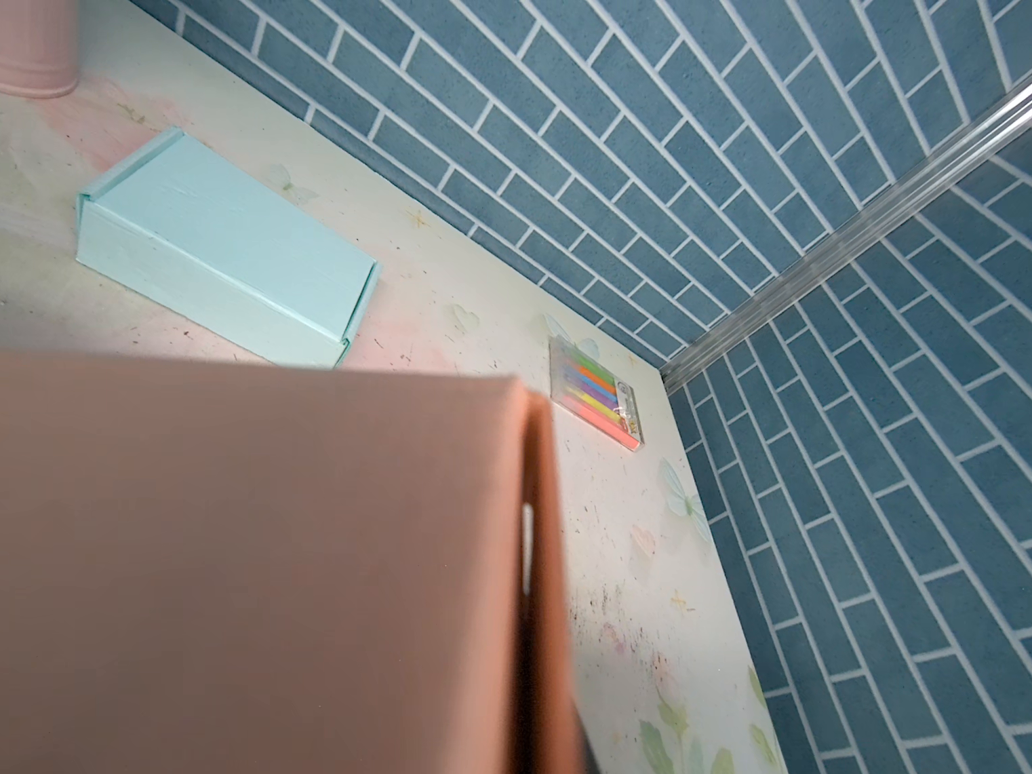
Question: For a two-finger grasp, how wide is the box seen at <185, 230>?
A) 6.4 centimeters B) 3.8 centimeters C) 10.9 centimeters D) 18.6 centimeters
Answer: C)

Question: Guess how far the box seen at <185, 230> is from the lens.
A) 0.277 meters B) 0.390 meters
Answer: A)

